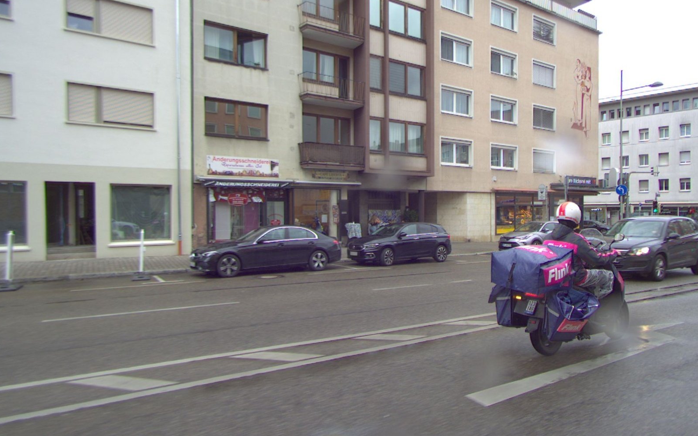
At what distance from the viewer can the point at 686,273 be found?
11.5 metres

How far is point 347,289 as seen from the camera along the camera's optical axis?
29.7ft

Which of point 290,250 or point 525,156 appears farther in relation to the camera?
point 525,156

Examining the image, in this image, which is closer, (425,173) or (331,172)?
(331,172)

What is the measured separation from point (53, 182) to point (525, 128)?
25303 mm

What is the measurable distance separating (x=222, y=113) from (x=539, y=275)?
66.8ft

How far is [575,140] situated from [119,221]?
29.1m

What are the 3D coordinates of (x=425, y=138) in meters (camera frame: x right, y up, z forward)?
(4.03, 4.05, 22.67)

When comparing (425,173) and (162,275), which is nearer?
(162,275)

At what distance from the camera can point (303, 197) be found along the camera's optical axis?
25384 mm

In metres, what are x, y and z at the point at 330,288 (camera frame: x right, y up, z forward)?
(-0.39, -1.46, 9.32)

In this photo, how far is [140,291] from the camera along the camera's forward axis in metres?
9.32

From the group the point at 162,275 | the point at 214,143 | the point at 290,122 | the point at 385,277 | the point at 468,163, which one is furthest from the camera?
the point at 468,163

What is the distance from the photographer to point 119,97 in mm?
15747

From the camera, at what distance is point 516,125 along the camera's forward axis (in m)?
27.0

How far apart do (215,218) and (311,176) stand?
4.55 metres

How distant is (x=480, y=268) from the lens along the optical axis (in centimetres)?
407

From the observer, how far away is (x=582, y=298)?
4.65 meters

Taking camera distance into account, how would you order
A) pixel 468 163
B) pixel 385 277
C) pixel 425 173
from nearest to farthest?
pixel 385 277
pixel 425 173
pixel 468 163

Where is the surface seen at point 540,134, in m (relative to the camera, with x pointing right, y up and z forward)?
(12.83, 5.39, 28.42)

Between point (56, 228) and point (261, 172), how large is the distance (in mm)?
7841

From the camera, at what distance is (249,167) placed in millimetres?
18196

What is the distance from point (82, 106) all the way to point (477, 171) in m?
19.6
